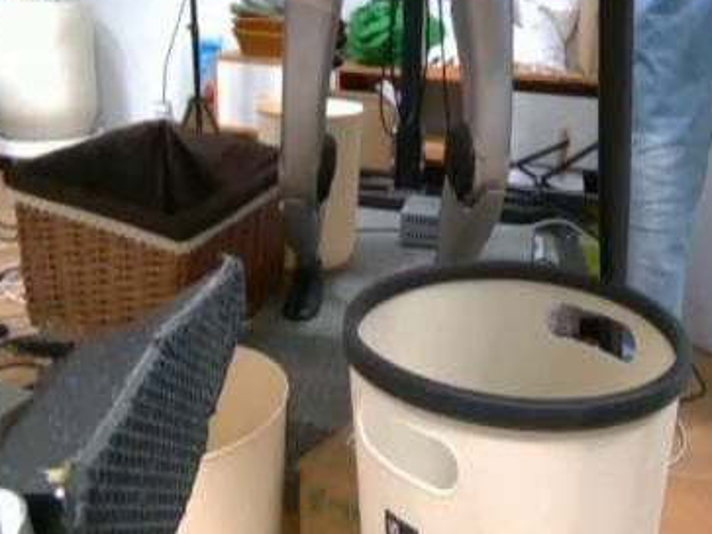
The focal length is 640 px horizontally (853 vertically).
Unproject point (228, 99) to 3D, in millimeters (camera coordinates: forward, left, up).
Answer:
(2515, 469, 480)

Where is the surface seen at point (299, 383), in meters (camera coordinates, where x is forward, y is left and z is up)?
(1.078, 0.088, -0.144)

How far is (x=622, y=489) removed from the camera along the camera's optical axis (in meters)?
0.335

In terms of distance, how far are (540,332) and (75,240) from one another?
821 mm

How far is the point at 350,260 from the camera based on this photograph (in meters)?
1.560

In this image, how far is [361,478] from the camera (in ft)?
1.342

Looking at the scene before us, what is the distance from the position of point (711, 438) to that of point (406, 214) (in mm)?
835

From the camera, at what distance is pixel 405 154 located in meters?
1.929

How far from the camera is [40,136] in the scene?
2644 millimetres

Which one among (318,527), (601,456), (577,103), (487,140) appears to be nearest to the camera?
(601,456)

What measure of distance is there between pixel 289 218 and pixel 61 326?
391mm

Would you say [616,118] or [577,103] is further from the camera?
[577,103]

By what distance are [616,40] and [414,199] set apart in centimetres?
97.9

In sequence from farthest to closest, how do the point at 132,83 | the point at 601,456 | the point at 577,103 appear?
1. the point at 132,83
2. the point at 577,103
3. the point at 601,456

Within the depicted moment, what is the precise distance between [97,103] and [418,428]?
2.790 metres

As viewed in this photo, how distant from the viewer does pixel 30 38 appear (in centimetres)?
254.2

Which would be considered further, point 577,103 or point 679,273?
point 577,103

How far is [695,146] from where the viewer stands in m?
1.059

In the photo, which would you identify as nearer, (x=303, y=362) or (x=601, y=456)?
(x=601, y=456)

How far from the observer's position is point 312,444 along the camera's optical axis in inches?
38.04

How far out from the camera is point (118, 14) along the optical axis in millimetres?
2892

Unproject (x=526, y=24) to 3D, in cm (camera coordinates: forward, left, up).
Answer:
(240.7, -66.9, 71.0)

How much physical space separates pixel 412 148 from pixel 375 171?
224mm
